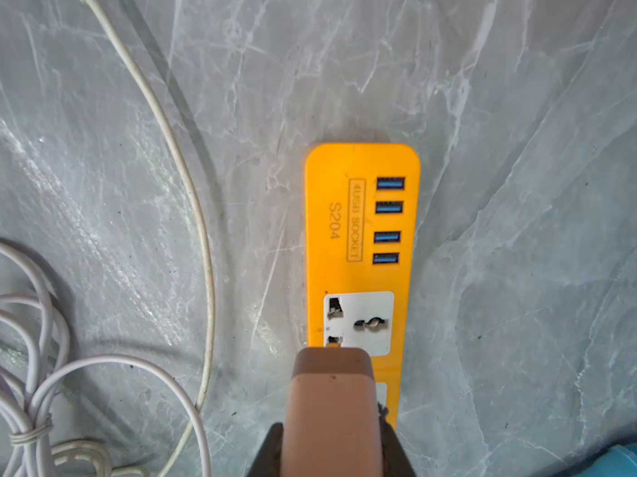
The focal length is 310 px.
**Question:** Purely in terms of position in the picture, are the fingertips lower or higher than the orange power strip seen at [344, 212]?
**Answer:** Lower.

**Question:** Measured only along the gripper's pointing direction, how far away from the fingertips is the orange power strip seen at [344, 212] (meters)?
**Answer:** About 0.063 m.

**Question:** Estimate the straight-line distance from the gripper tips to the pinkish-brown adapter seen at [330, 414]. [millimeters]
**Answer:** About 16 mm.

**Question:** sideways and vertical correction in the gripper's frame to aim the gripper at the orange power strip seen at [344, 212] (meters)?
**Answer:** Right 0.004 m, up 0.049 m.

